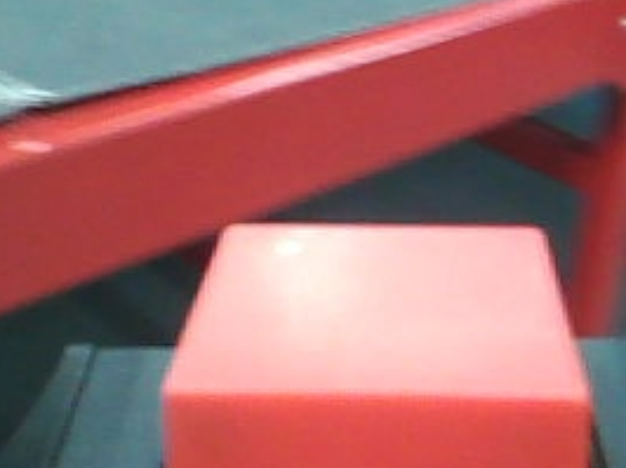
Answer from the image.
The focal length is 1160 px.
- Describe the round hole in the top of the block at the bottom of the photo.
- There is no round hole in the top of that block; its top is smooth and flat.
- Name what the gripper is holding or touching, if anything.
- Can't tell; no gripper fingers are clearly visible.
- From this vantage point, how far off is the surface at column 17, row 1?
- Roughly 85.8cm
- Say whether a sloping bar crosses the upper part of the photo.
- Yes, one does.
